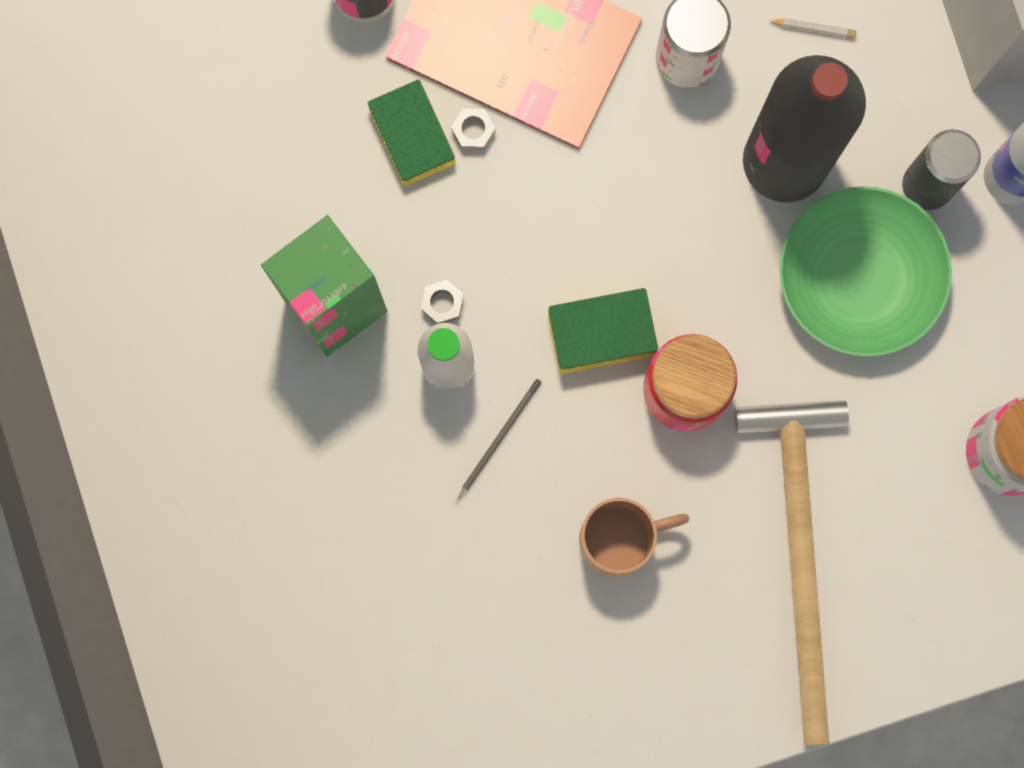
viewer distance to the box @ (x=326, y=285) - 196 cm.
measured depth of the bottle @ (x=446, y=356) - 201 cm.
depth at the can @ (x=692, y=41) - 208 cm.
